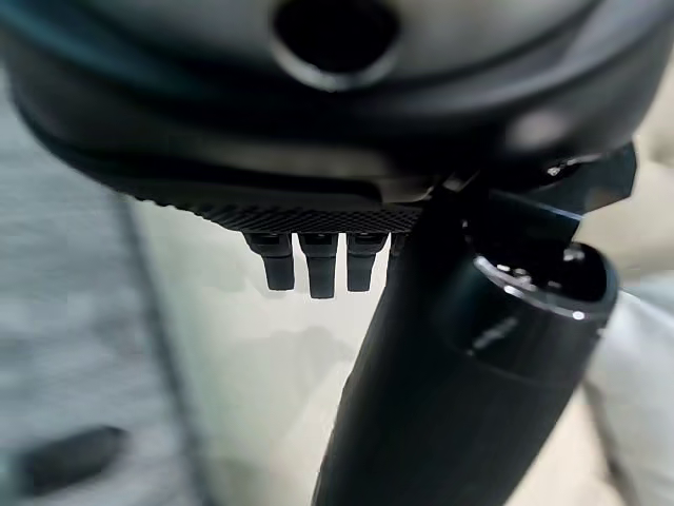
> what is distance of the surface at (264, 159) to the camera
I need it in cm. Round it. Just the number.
6
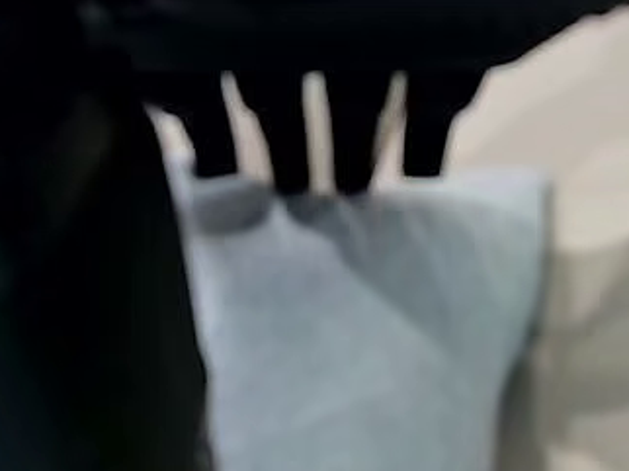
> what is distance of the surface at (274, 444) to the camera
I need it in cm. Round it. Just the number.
14
